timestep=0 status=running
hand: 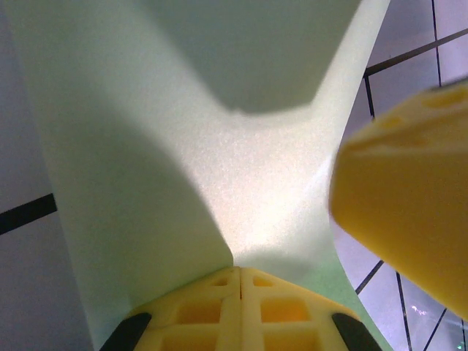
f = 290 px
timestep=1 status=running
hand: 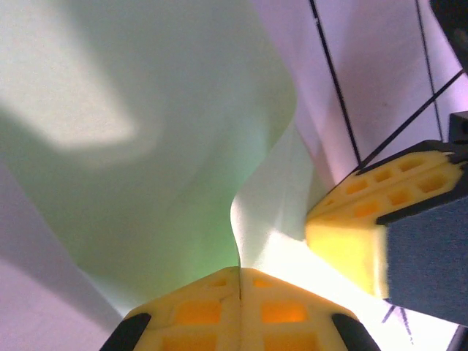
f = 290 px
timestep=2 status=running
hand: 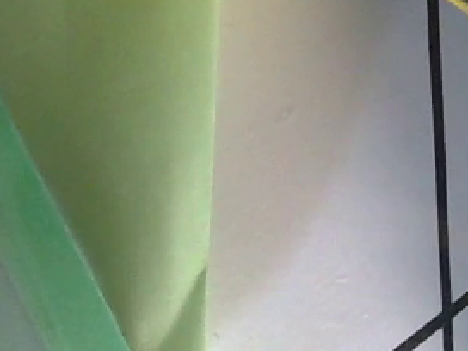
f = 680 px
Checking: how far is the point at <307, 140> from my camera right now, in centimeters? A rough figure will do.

Estimated at 12 cm.

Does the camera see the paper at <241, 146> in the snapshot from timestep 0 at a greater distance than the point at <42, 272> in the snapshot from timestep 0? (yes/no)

Yes.

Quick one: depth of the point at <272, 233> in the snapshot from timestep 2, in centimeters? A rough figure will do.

11 cm from the camera.

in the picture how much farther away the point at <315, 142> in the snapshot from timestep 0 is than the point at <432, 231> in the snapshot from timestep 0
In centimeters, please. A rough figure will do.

Estimated 7 cm.

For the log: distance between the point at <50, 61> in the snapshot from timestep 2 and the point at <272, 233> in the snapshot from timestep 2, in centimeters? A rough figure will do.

It comes to 5 cm.

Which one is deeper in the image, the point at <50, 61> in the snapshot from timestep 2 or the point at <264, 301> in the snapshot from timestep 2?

I'd go with the point at <264, 301> in the snapshot from timestep 2.

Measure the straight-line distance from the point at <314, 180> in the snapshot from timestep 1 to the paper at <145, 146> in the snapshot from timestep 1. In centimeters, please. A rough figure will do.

About 8 cm.

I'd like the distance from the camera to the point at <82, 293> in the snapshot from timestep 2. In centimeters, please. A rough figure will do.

It's 9 cm away.

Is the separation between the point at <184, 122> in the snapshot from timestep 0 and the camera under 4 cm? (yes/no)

No.

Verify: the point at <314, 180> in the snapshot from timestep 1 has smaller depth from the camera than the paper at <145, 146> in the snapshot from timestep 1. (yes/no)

No.

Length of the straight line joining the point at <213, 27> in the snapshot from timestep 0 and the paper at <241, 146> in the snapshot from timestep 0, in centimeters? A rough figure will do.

It comes to 4 cm.

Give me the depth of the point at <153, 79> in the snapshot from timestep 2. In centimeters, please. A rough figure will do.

That's 10 cm.

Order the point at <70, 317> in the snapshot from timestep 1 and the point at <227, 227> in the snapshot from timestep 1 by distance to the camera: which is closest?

The closer one is the point at <70, 317> in the snapshot from timestep 1.

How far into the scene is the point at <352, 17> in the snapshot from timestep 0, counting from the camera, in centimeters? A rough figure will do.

Looks like 13 cm.

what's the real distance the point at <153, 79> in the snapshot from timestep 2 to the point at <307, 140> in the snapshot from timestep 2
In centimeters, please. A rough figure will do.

Around 3 cm.

